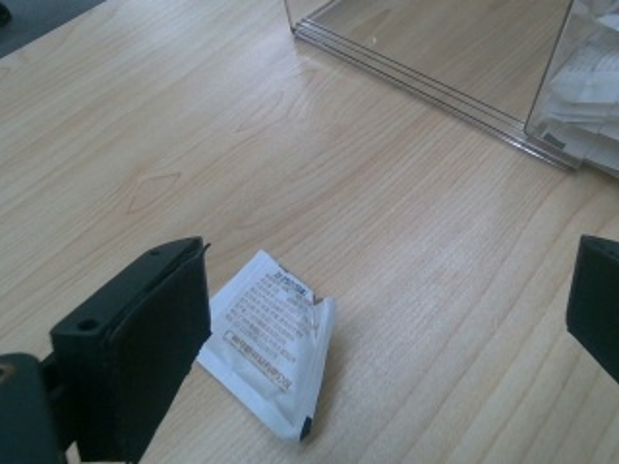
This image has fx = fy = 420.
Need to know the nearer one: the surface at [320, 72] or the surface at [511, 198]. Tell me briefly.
Closer: the surface at [511, 198]
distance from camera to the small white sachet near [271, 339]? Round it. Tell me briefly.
I'd say 6 inches.
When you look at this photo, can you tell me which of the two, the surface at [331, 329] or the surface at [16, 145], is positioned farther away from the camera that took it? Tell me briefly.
My answer is the surface at [16, 145].
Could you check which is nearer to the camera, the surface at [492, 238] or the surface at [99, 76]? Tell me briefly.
The surface at [492, 238] is the nearer one.
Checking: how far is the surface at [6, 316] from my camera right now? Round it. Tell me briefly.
About 7 inches.
